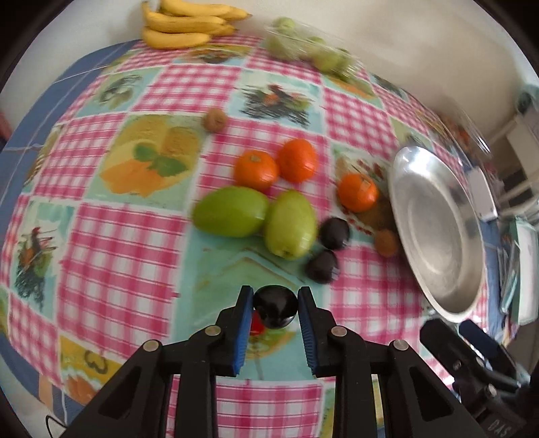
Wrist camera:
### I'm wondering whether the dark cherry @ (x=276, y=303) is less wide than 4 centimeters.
Yes

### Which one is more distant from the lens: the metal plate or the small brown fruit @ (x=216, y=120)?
The metal plate

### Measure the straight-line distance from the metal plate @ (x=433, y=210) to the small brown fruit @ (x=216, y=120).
29.3 centimeters

